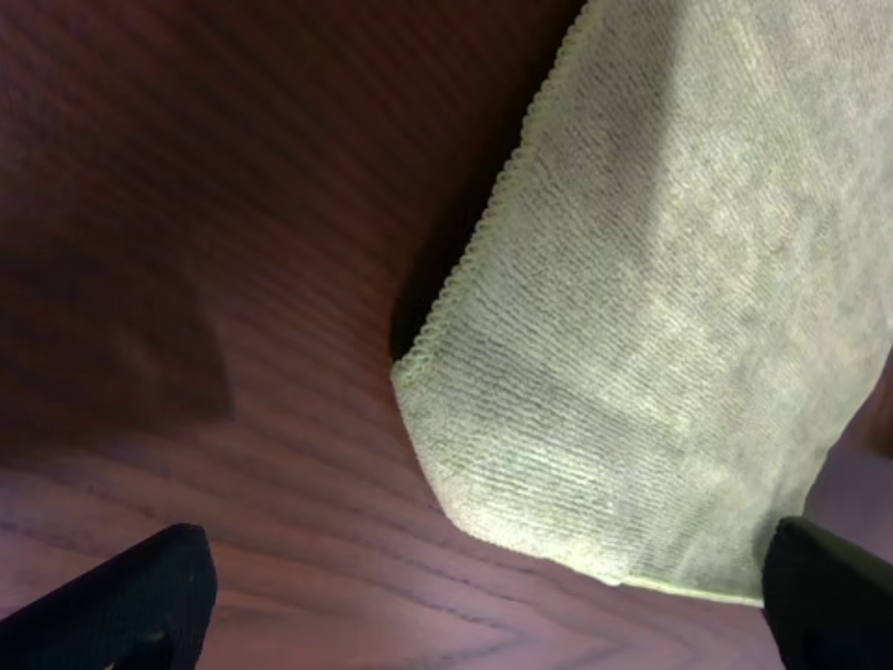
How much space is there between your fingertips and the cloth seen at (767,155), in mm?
160 mm
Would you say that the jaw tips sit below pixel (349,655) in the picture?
no
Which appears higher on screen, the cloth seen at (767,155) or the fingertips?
the cloth seen at (767,155)
